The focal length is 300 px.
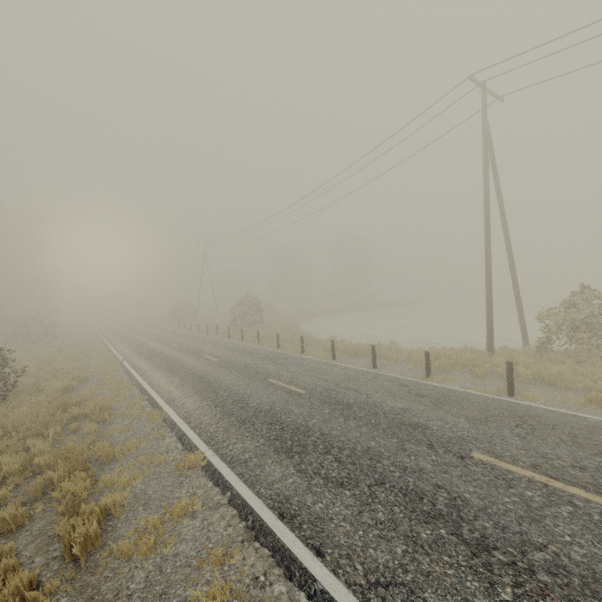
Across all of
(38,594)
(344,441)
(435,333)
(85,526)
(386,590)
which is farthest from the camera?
(435,333)

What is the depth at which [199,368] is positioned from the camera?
47.2ft

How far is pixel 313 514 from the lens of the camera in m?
4.58

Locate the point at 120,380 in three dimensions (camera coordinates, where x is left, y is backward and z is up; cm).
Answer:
(856, -1430, -378)

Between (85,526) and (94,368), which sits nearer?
(85,526)

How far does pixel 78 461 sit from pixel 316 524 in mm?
5422

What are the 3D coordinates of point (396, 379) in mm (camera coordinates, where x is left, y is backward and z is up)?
(-3410, -10750, -2805)

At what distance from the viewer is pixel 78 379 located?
14430 mm

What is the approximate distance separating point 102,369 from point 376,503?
17165 millimetres

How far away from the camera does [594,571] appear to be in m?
3.33

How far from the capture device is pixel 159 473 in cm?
633

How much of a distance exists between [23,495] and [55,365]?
50.2 ft

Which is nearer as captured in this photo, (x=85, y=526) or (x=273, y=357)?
(x=85, y=526)

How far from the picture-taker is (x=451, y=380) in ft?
34.9

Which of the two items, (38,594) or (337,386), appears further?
(337,386)

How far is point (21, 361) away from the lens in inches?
770

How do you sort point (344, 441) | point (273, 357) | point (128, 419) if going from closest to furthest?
point (344, 441) < point (128, 419) < point (273, 357)

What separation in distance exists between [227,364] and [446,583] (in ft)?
40.8

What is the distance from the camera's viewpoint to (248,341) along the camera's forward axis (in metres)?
22.8

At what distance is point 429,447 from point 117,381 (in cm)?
1340

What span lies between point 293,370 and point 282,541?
8569 millimetres
